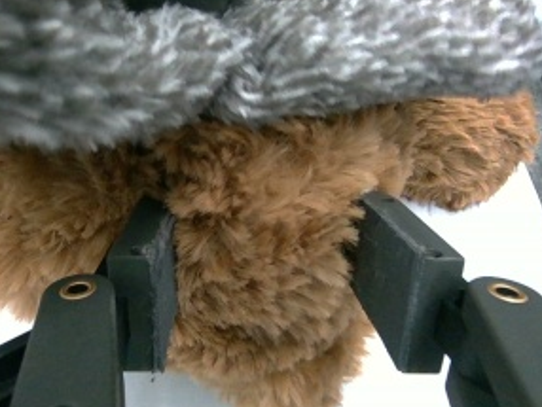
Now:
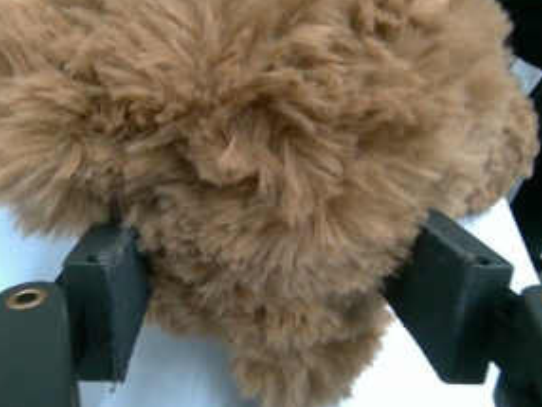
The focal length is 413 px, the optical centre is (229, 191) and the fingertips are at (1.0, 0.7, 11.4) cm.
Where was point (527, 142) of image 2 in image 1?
[526, 137]
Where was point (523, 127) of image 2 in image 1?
[520, 125]
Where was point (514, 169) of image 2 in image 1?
[514, 161]
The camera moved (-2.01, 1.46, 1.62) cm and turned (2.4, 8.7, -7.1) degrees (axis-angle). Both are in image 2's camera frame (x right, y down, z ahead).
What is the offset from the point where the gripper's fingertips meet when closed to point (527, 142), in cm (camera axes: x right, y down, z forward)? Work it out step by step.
Match in image 1: (526, 137)
Lens distortion: small
With the camera's turn undone = (526, 137) rotated by (-2.4, -8.7, 7.1) degrees = (442, 189)
Shift in x = 442 - 527 = -85 px
Pixels from centre = 442 - 229 = 213 px
Depth = (focal length × move right - pixels from centre × move ahead) / shift = (413 × (-2.01) - 213 × 1.62) / (-85) = (-830.13 - 345.06) / (-85) = -1175.19 / (-85) = 13.8 cm
Right of the camera ≈ 10.1 cm
Down from the camera ≈ -1.7 cm
From the fingertips = (right, down, depth) - fingertips = (10.1, -1.7, 13.8) - (1.0, 0.7, 11.4) = (9.1, -2.4, 2.4) cm
Between the fingers? no
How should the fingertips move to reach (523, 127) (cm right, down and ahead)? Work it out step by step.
Match in image 1: (520, 125)
Lens distortion: small
With the camera's turn undone = (520, 125) rotated by (-2.4, -8.7, 7.1) degrees = (438, 177)
Shift in x = 438 - 523 = -85 px
Pixels from centre = 438 - 229 = 209 px
Depth = (focal length × move right - pixels from centre × move ahead) / shift = (413 × (-2.01) - 209 × 1.62) / (-85) = (-830.13 - 338.58) / (-85) = -1168.71 / (-85) = 13.7 cm
Right of the camera ≈ 9.9 cm
Down from the camera ≈ -2.2 cm
From the fingertips = (right, down, depth) - fingertips = (9.9, -2.2, 13.7) - (1.0, 0.7, 11.4) = (8.9, -2.9, 2.3) cm
Between the fingers? no
